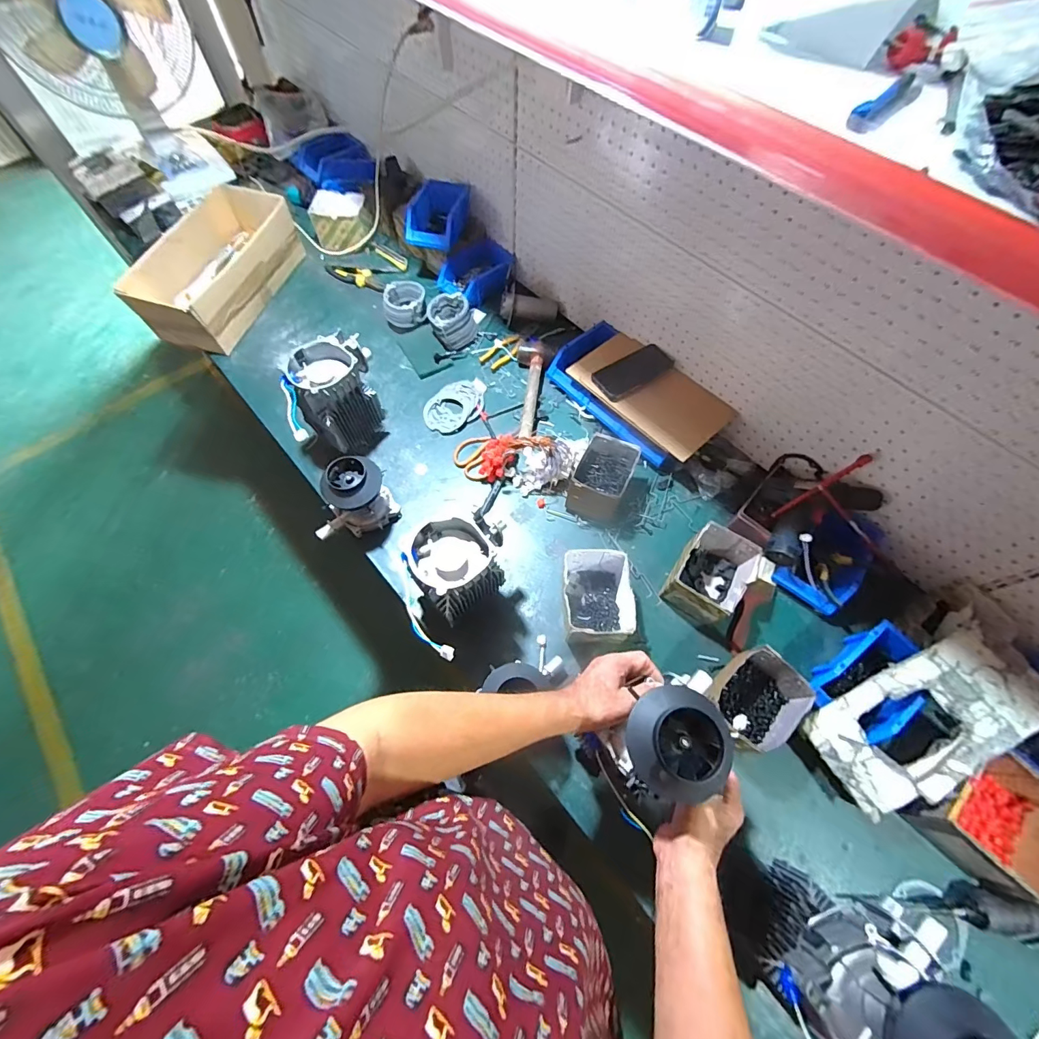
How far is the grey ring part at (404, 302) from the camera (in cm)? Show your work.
Endpoints: (404, 279), (404, 331)
Physical size ≈ 12.9 cm
Apparent size = 331 − 279 = 52 px
Focal length ≈ 440 px
Distance from the camera = focal length × physical size ÷ apparent size = 440 × 12.9 ÷ 52 = 109.2 cm
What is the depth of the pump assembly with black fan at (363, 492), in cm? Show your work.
Endpoints: (367, 458), (318, 537)
Physical size ≈ 17.8 cm
Apparent size = √((367 − 318)² + (537 − 458)²) = 93 px
Distance from the camera = focal length × physical size ÷ apparent size = 440 × 17.8 ÷ 93 = 84.2 cm
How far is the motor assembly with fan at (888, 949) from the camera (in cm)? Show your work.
Endpoints: (768, 866), (1016, 1038)
Physical size ≈ 33.9 cm
Apparent size = √((1016 − 768)² + (1038 − 866)²) = 302 px
Distance from the camera = focal length × physical size ÷ apparent size = 440 × 33.9 ÷ 302 = 49.4 cm
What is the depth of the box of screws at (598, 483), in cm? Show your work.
Endpoints: (617, 438), (582, 518)
Physical size ≈ 17.5 cm
Apparent size = √((617 − 582)² + (518 − 438)²) = 87 px
Distance from the camera = focal length × physical size ÷ apparent size = 440 × 17.5 ÷ 87 = 88.5 cm
